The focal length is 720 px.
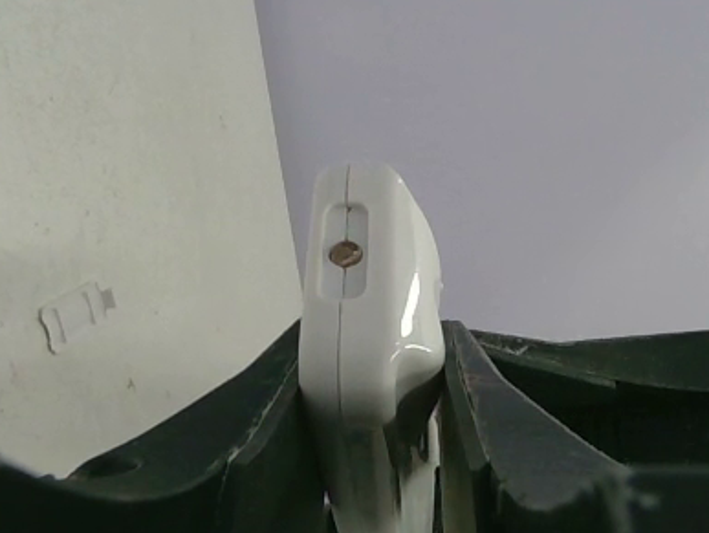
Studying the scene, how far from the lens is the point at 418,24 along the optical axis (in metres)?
0.861

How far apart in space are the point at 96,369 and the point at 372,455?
0.318 metres

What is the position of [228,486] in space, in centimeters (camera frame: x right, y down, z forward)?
(-1.2, 2.1, 6.9)

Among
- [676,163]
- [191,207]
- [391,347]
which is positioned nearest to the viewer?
[391,347]

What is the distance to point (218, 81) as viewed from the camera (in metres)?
0.679

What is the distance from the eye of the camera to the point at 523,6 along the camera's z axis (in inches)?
33.02

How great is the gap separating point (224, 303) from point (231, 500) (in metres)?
0.537

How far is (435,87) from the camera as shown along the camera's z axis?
854 mm

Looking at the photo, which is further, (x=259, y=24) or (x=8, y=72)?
(x=259, y=24)

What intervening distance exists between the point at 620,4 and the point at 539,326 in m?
0.391

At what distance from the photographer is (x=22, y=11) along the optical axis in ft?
1.265

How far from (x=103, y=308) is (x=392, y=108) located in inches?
20.87

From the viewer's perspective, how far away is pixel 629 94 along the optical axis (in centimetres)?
81.3

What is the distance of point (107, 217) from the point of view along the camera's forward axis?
1.433 feet

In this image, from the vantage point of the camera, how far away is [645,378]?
20.5 cm

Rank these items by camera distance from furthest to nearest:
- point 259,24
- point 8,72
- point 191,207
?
point 259,24 → point 191,207 → point 8,72

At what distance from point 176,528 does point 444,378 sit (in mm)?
67

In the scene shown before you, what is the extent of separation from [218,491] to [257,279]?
633mm

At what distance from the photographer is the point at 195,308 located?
0.538 meters

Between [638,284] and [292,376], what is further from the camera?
[638,284]

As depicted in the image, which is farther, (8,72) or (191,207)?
(191,207)

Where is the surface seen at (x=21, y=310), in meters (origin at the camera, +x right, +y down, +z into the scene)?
(-0.153, 0.020, 0.343)

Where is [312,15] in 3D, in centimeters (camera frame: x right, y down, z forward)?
(-5.1, -31.0, 88.6)
